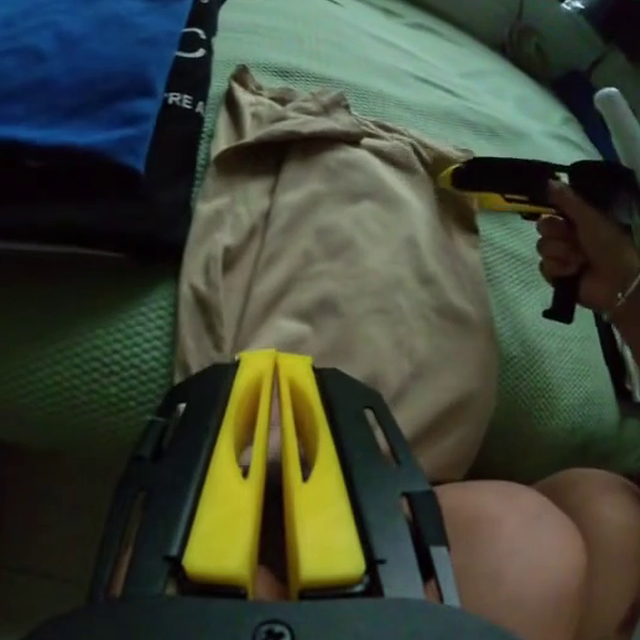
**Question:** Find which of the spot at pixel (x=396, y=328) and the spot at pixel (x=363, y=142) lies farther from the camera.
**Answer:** The spot at pixel (x=363, y=142)

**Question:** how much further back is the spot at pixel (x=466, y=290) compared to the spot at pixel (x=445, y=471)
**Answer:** Roughly 96 mm

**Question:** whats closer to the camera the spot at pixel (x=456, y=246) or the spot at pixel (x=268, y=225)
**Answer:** The spot at pixel (x=268, y=225)

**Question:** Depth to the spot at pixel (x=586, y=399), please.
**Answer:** Roughly 484 mm

